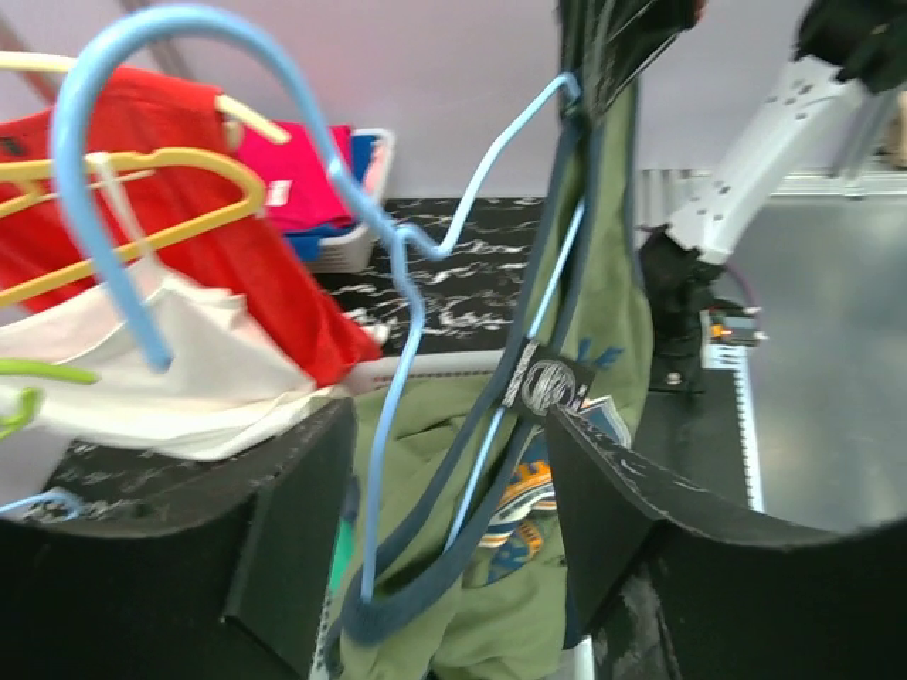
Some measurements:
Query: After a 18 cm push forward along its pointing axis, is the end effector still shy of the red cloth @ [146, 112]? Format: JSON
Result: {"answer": true}
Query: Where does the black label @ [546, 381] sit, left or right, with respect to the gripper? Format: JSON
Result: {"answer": "right"}
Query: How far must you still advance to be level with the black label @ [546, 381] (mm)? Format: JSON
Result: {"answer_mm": 82}
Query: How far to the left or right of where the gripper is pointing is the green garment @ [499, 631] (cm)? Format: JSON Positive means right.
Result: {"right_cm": 3.4}
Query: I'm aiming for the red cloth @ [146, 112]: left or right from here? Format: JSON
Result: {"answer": "left"}
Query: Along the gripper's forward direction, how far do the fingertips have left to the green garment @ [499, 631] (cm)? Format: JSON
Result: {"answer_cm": 1.9}
